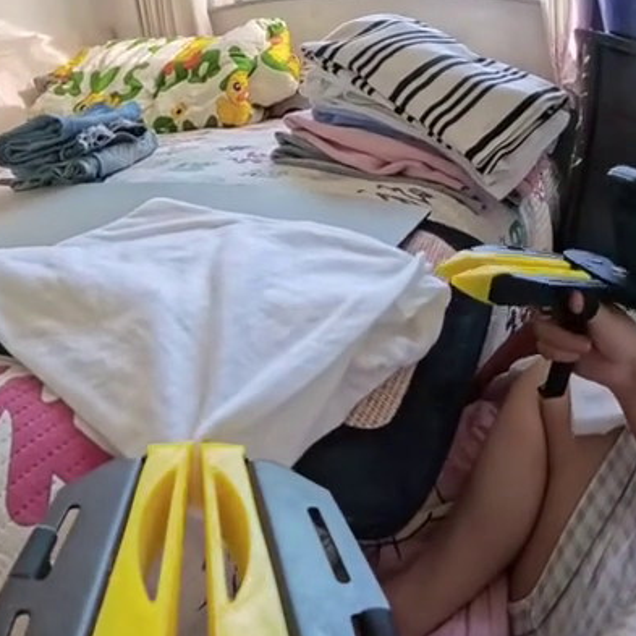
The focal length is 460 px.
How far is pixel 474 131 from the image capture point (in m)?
0.81

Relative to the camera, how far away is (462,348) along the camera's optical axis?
47.4cm

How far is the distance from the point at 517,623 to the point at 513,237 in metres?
0.77

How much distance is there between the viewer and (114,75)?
191.6cm

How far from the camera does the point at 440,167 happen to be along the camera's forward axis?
0.88 m

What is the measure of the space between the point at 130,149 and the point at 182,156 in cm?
14.1

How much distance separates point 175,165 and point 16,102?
7.557 feet

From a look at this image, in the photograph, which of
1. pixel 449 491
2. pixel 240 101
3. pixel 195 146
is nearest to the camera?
pixel 449 491

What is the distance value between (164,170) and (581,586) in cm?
116.6

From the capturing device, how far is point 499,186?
84.7 centimetres

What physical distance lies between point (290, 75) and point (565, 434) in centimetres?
189.6

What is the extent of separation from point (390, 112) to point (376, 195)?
0.704 ft

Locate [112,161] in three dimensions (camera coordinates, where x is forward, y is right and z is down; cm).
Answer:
(107.9, -49.9, -43.0)

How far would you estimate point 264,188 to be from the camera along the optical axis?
82.9 centimetres

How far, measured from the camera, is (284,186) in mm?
836

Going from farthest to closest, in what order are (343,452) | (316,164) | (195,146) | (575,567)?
(195,146), (316,164), (575,567), (343,452)

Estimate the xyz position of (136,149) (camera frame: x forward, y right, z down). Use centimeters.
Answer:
(117.6, -46.9, -48.9)

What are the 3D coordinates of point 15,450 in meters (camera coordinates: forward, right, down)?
(0.227, -0.184, 0.076)

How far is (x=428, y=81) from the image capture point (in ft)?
2.76

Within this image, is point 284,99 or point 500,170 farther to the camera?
point 284,99

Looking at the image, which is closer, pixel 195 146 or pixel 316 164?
pixel 316 164

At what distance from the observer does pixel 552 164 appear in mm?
1340

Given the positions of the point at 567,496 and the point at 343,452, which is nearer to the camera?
the point at 343,452
